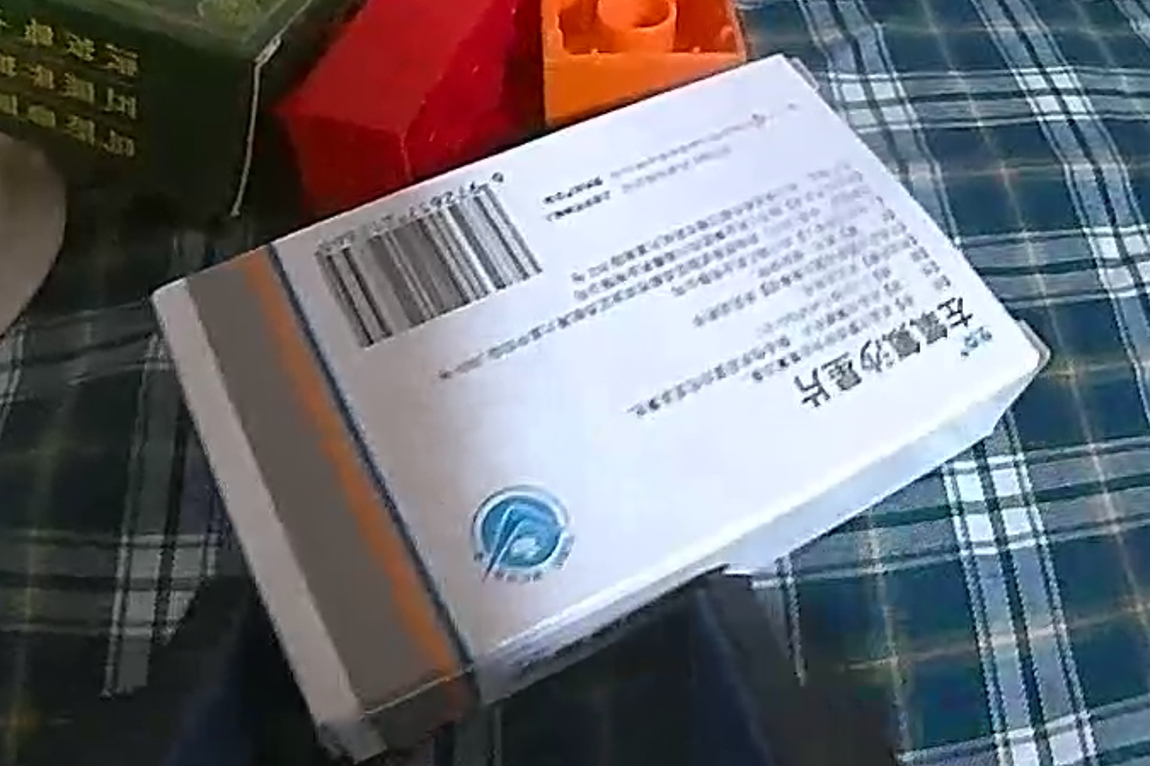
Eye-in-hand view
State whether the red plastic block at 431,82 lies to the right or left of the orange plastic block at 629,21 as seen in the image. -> Left
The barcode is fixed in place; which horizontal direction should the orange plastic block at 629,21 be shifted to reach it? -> Left
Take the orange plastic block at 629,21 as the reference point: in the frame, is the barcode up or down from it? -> Down
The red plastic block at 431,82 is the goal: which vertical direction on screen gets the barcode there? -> Up
